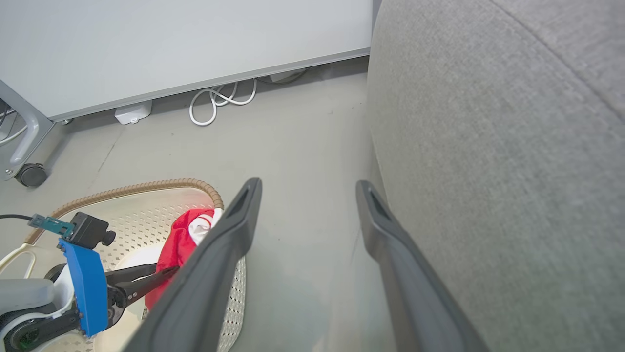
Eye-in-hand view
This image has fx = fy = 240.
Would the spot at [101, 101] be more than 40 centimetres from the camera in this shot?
Yep
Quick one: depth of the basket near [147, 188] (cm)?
Approximately 32.7 centimetres
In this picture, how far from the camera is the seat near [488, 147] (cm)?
Approximately 11.4 centimetres
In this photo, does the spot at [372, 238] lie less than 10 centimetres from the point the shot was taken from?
Yep
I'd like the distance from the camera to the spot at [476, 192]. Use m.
Approximately 0.119 metres
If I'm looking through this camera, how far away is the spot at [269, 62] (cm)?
Approximately 59.3 centimetres
